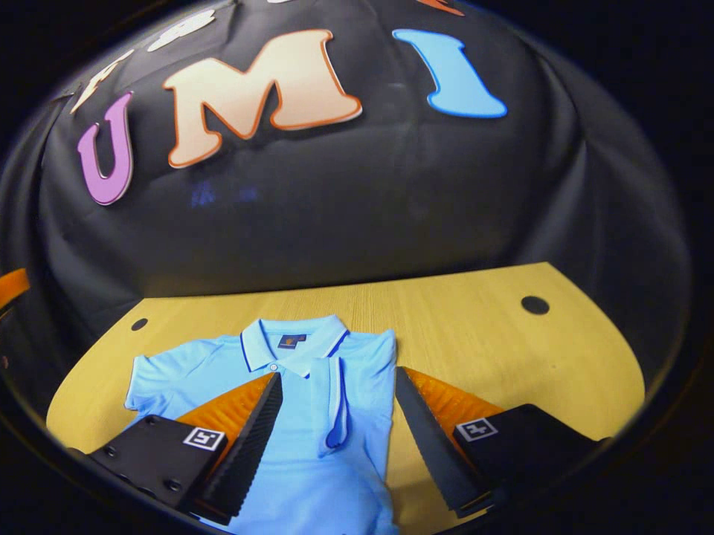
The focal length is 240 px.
> Tell me how far into the scene the black cloth wall at <335, 200> sits, measured from the camera. A rough figure will do.
approximately 376 mm
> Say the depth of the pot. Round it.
no pot in this image
> How far back from the lens is the yellow wood-grain tabletop at <491, 334>? A rough figure will do.
approximately 281 mm
> Find the collar. Give the pixel, then the depth in mm.
<292, 343>, 327 mm
